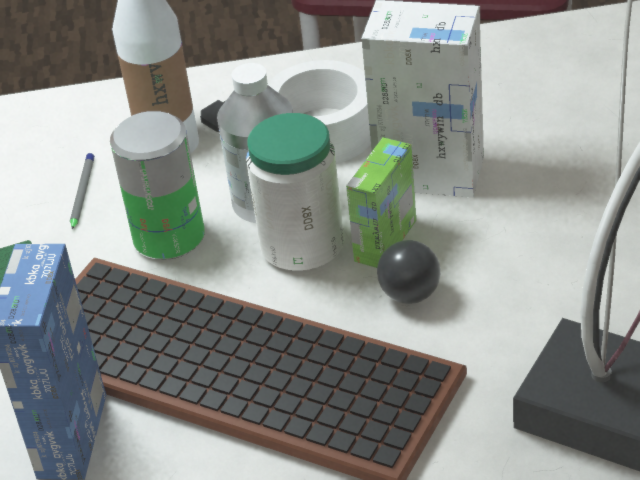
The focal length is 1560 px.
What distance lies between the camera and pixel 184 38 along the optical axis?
10.624 feet

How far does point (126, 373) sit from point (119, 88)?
0.42 metres

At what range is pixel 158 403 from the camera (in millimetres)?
1245

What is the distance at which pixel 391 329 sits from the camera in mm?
1301

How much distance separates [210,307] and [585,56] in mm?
498

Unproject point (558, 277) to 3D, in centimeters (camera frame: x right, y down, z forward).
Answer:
(20.3, 3.2, 132.9)

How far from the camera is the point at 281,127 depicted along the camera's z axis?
131.6 cm

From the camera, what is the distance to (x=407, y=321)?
1.31m

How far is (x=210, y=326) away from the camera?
1.30 meters

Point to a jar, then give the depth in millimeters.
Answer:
(295, 191), 1298 millimeters

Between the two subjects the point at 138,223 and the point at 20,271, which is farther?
the point at 138,223

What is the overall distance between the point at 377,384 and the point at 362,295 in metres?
0.12

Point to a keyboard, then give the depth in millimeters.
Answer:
(264, 373), 1253 millimeters

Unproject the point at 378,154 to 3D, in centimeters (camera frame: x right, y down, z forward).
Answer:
(5.0, -7.3, 133.5)

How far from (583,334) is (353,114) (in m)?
0.39

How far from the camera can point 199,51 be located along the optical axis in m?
3.20

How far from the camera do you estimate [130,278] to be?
4.438 ft

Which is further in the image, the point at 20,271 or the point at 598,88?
the point at 598,88

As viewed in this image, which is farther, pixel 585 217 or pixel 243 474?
pixel 585 217
